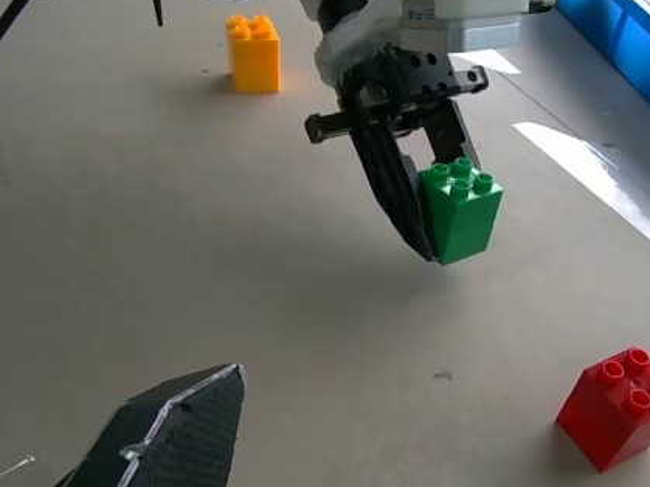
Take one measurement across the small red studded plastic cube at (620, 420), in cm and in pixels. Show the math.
Real size ≈ 4.1 cm
Opposite edges: (591, 366), (637, 452)
Apparent size = √((637 - 591)² + (452 - 366)²) = 98 px
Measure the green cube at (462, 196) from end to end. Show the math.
Real size ≈ 4.8 cm
Opposite edges: (455, 162), (476, 254)
Apparent size = √((476 - 455)² + (254 - 162)²) = 94 px
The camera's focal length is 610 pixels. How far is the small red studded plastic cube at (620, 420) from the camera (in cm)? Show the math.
Distance = focal length · real size / apparent size = 610 · 4.1 / 98 = 25.5 cm
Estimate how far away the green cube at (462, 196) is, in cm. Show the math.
Distance = focal length · real size / apparent size = 610 · 4.8 / 94 = 31.1 cm
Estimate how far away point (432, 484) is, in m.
0.238
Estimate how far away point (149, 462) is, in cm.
6.8
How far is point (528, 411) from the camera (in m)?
0.269
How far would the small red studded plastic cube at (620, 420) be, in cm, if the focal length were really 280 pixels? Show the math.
Distance = focal length · real size / apparent size = 280 · 4.1 / 98 = 11.7 cm
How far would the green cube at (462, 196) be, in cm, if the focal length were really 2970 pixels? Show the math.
Distance = focal length · real size / apparent size = 2970 · 4.8 / 94 = 151.7 cm
